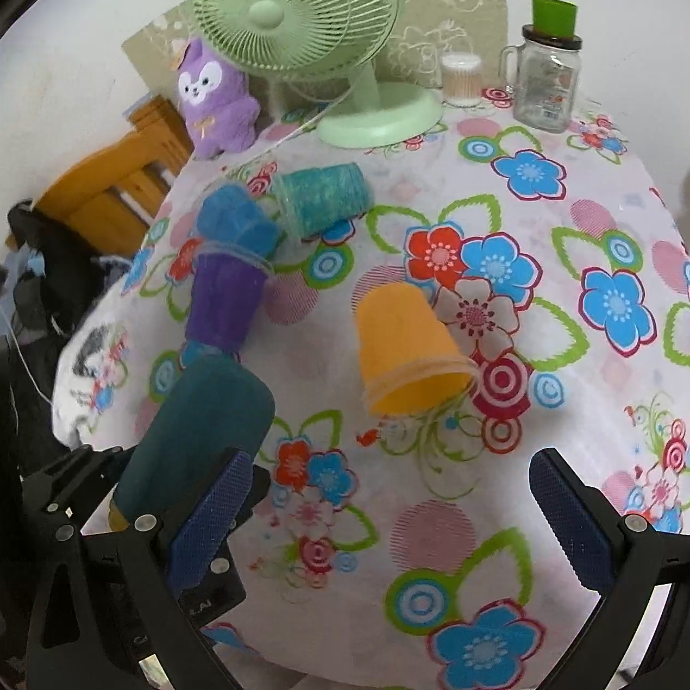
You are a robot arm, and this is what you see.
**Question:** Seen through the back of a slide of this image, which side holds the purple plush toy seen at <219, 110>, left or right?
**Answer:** right

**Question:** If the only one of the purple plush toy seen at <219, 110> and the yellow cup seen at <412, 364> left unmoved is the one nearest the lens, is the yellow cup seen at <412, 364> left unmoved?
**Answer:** yes

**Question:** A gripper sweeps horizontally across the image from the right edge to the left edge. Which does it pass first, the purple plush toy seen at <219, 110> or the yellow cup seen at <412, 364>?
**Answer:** the yellow cup

